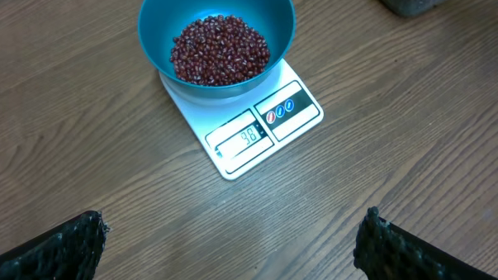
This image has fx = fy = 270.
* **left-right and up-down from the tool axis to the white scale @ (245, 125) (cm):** 1.4 to the right / 6.8 down
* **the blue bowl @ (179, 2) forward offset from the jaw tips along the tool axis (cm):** 29.0
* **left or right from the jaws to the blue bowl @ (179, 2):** left
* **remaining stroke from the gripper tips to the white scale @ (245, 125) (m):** 0.232
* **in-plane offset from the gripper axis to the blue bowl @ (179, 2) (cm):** 6.7 to the left / 7.0 up
